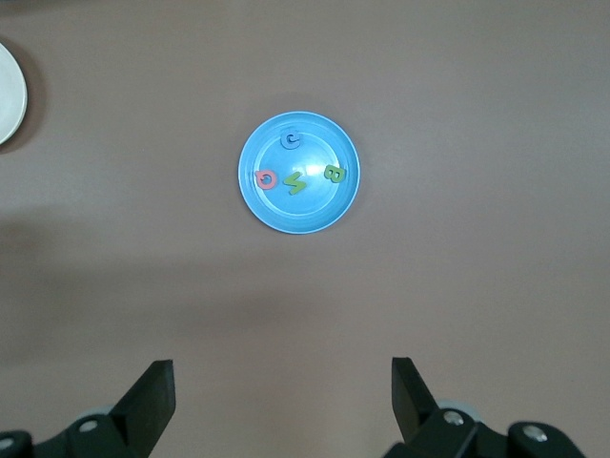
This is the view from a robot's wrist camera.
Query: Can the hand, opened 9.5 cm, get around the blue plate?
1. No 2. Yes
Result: 1. No
